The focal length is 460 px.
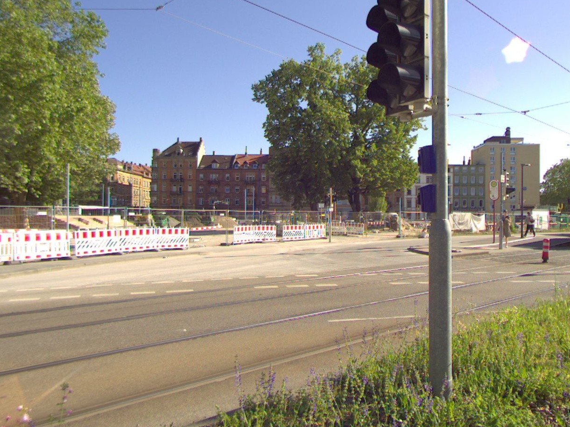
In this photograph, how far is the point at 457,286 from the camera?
9.49m

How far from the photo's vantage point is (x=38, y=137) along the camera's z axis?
28.1 meters

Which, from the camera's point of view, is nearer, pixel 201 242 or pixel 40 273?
pixel 40 273

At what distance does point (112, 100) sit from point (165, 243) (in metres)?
26.2

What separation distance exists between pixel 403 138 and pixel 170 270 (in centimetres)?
4613

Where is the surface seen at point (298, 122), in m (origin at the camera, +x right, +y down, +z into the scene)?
(1.54, -9.67, 50.99)

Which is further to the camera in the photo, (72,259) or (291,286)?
(72,259)

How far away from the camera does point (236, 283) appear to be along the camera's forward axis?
981cm

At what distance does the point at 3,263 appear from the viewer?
14766 millimetres

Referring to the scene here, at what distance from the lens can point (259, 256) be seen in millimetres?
17307

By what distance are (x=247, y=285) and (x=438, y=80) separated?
23.3 ft

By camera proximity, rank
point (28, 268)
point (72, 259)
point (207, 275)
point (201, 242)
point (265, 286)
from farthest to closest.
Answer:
point (201, 242)
point (72, 259)
point (28, 268)
point (207, 275)
point (265, 286)

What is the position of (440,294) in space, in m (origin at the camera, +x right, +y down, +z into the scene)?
(2.91, 1.45, 8.52)

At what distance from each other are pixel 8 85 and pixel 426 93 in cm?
2834

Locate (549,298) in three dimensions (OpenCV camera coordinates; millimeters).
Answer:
(3904, 1208, 6678)

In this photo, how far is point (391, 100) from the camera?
324cm

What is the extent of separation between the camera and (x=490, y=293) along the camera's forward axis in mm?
8677

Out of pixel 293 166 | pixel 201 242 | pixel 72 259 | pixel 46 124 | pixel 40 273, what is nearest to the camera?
pixel 40 273

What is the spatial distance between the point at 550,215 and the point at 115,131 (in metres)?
55.3

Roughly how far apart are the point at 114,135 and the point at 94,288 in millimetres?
34158

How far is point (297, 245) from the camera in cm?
2378

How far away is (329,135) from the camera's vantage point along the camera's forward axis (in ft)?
161
